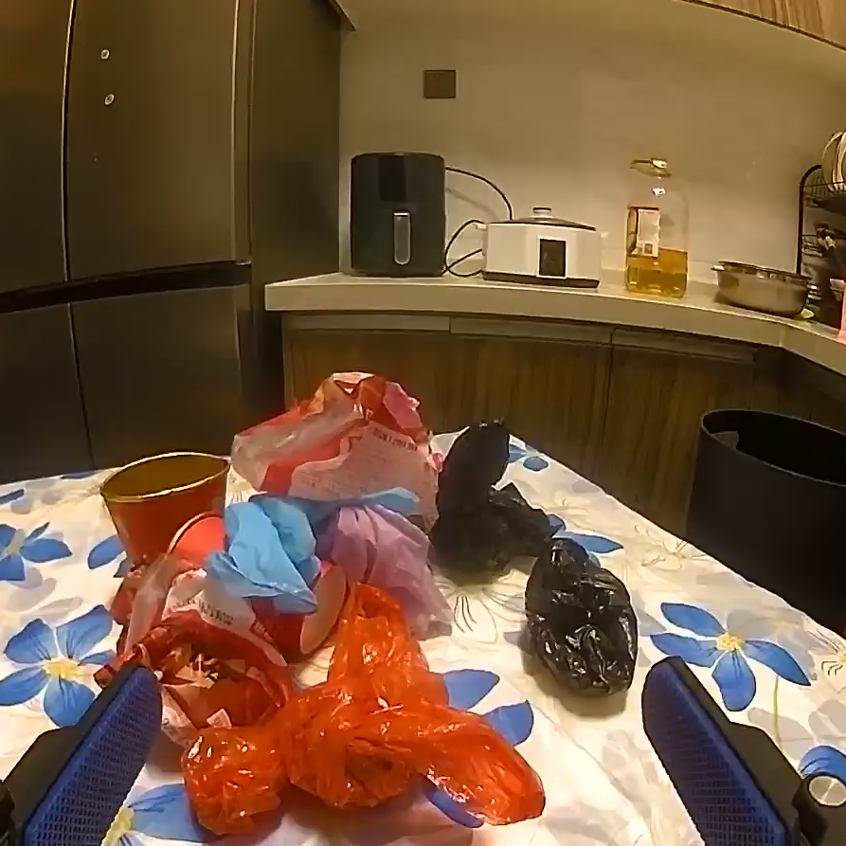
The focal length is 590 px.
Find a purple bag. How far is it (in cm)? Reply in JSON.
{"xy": [386, 552], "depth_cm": 30.1}
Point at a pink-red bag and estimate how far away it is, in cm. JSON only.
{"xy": [338, 448], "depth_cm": 30.1}
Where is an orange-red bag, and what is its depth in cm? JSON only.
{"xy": [367, 732], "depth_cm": 19.9}
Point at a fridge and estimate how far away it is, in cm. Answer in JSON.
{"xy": [111, 126], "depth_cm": 78.8}
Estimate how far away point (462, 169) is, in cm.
135.3
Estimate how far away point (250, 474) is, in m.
0.308
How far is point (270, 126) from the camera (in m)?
0.914
